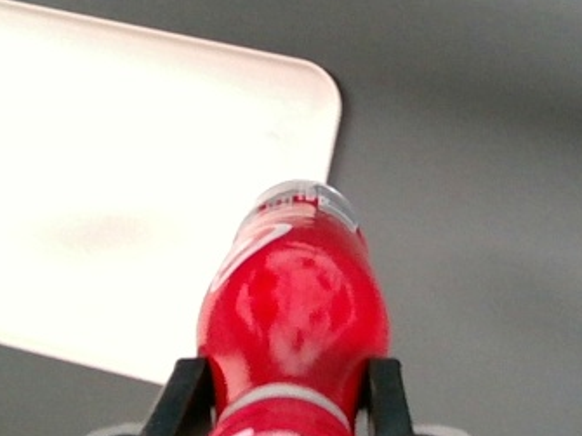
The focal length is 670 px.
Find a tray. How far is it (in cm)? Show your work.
Pixel: (52, 183)
Edge pixels: (47, 355), (115, 23)
Size in pixels = sqrt((115 - 47)^2 + (355 - 23)^2) = 339 px
Actual size: about 26.4 cm
Depth = focal length * actual size / size in pixels = 670 * 26.4 / 339 = 52.2 cm
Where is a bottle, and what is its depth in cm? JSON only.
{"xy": [287, 330], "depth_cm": 13.4}
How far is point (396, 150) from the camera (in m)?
0.498
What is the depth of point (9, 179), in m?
0.519
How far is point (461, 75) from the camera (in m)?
0.493
